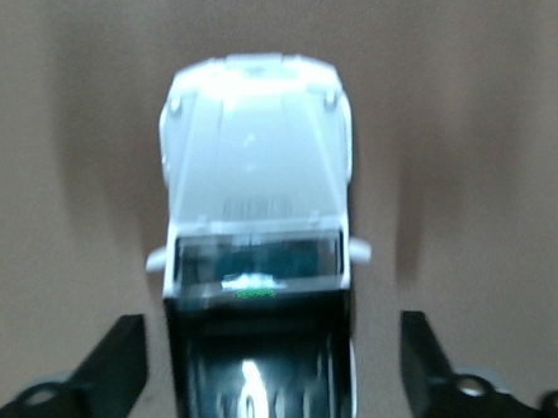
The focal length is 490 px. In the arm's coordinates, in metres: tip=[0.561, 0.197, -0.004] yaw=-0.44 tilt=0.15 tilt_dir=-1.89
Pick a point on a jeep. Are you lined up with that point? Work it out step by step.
Jeep: at (258, 215)
Where the gripper would land: (276, 329)
Offset right in the picture ≈ -0.002 m
Offset up in the picture ≈ 0.051 m
Picture right, in the arm's axes = (cos(yaw), sin(yaw)) = (cos(-0.44), sin(-0.44)) = (0.905, -0.426)
Picture up, in the arm's axes = (-sin(yaw), cos(yaw)) = (0.426, 0.905)
Move = offset right · picture right + offset up · picture up = -0.002 · (0.905, -0.426) + 0.051 · (0.426, 0.905) = (0.020, 0.047) m
Goal = tip + move = (0.561, 0.197) + (0.020, 0.047) = (0.581, 0.244) m
Length of the move = √(0.020² + 0.047²) = 0.051 m
Lined up (within 0.02 m)? 0.051 ≥ 0.02, so no
